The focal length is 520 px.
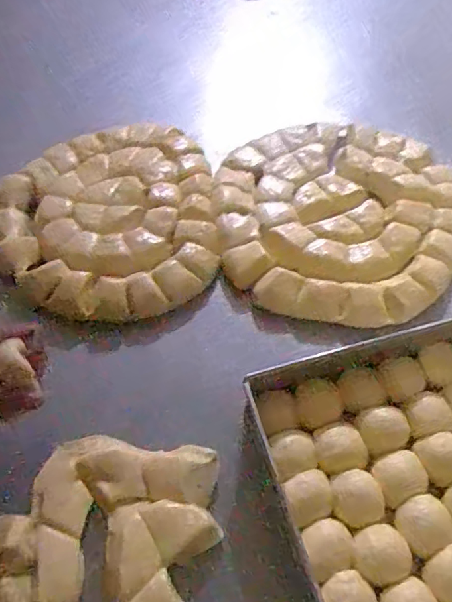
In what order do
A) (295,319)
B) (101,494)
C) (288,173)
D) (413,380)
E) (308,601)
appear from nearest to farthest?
(308,601), (101,494), (413,380), (295,319), (288,173)

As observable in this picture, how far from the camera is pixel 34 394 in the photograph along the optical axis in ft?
1.262

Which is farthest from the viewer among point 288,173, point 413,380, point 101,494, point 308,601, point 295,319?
point 288,173

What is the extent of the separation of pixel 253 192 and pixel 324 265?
0.131 m

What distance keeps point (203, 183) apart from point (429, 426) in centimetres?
36.8

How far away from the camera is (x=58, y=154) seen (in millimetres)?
664

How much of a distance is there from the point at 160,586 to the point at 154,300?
27.1 centimetres

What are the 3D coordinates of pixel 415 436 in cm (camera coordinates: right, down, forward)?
(16.9, 12.1, 46.7)

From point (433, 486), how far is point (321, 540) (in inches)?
4.32

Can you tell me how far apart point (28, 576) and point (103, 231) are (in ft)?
1.165

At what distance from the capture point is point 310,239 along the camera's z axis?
0.593 meters

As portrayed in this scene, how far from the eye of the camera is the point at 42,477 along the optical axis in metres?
0.440

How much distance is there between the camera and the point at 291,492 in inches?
17.07

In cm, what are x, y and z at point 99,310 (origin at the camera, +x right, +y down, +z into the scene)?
(-13.3, 1.0, 54.4)

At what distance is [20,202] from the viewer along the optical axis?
62.9cm

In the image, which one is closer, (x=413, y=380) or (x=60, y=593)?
(x=60, y=593)

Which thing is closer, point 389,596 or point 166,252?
point 389,596

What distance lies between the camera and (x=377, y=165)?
662mm

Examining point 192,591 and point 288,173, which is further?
point 288,173

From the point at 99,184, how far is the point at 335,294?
0.312m

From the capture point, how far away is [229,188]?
63.0 centimetres

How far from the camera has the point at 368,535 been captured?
0.417 metres

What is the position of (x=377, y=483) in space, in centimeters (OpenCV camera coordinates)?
(12.8, 15.4, 43.9)
